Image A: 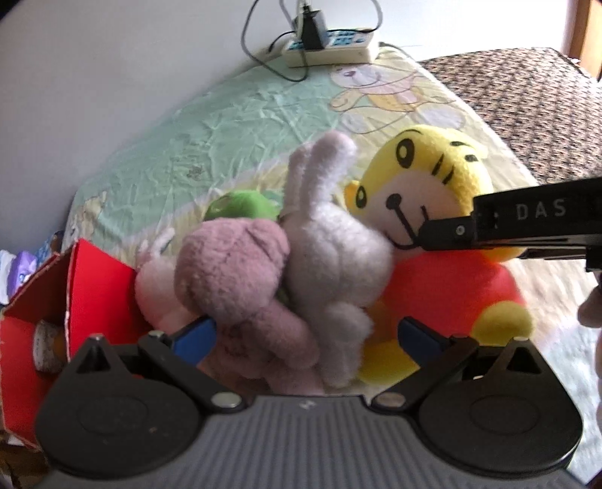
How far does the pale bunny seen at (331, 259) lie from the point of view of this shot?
about 140 mm
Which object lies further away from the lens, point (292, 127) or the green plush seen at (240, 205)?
point (292, 127)
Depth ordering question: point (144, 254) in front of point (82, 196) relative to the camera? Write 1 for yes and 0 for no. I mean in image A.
1
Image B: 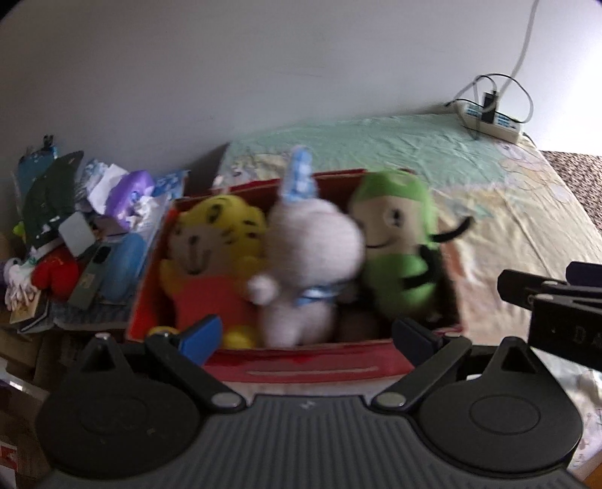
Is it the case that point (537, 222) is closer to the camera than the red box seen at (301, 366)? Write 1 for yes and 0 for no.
0
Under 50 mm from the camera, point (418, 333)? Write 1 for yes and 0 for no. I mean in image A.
0
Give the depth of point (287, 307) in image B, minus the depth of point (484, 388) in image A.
143 mm
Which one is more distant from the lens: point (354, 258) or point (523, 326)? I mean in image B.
point (523, 326)
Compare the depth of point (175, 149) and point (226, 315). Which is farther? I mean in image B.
point (175, 149)
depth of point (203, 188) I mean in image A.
about 341 mm
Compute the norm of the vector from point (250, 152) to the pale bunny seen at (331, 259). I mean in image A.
about 258 mm
